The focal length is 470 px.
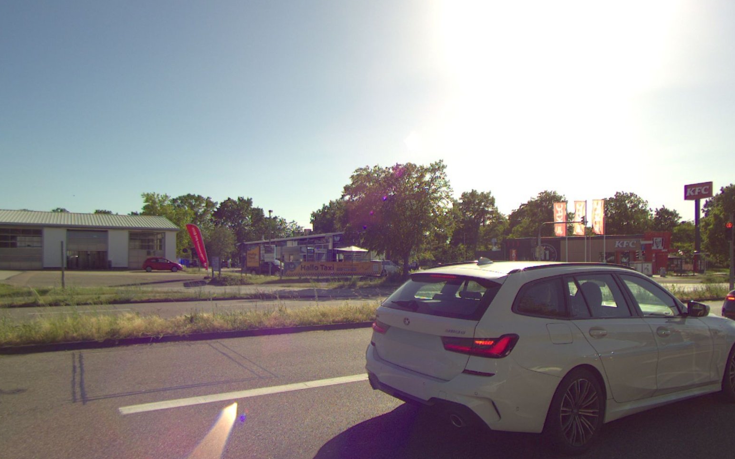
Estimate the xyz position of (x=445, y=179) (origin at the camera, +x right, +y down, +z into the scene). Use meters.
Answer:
(5.36, -3.32, 33.07)

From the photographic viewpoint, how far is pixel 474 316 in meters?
3.46

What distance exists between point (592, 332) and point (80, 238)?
55.7m

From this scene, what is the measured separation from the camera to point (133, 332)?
7.66 meters

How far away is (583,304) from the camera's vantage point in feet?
13.3

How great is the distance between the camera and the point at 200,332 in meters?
8.11

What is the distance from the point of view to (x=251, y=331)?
8.60 metres

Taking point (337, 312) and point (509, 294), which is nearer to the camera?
point (509, 294)

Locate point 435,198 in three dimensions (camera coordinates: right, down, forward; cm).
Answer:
(463, -199, 3233)

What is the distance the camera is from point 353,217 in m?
30.6

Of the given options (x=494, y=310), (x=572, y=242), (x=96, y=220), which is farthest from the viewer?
(x=572, y=242)

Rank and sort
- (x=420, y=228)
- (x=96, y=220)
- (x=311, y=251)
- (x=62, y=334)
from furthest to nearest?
(x=96, y=220)
(x=311, y=251)
(x=420, y=228)
(x=62, y=334)

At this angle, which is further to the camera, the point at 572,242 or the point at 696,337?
the point at 572,242

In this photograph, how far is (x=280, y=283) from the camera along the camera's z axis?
95.6 feet

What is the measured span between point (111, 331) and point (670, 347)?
7779 mm

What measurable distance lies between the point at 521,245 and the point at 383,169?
2000 inches

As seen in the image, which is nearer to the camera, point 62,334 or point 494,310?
point 494,310

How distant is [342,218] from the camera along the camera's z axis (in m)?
32.3

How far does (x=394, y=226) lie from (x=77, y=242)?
37.5 m

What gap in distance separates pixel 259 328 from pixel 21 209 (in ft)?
189

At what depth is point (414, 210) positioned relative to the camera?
33.6m

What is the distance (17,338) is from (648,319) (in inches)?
327

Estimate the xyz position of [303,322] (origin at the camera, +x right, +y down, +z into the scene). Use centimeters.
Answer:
(-130, 182, 936)
